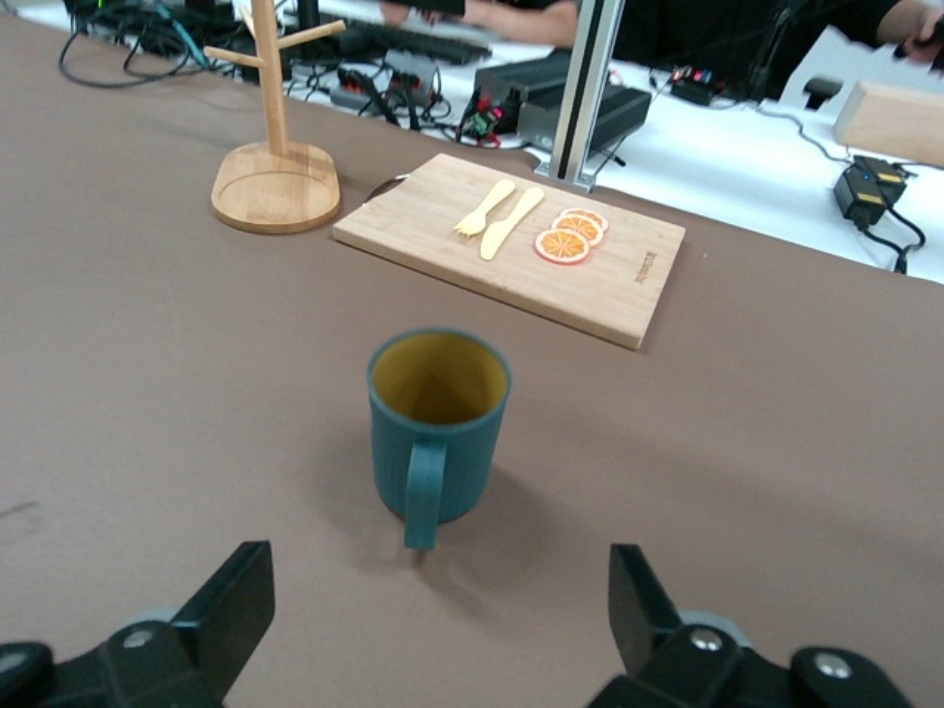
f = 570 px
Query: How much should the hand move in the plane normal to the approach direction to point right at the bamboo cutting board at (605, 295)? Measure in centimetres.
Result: 13.3 cm to the right, 9.0 cm up.
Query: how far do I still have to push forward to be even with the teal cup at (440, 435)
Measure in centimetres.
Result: 13.5 cm.
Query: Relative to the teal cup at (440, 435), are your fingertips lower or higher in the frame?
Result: Lower.
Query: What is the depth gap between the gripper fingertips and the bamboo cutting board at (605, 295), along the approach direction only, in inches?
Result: 15.4 in.
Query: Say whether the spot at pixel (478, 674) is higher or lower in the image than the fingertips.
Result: Lower.
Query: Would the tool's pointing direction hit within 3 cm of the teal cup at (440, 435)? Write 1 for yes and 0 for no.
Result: 1
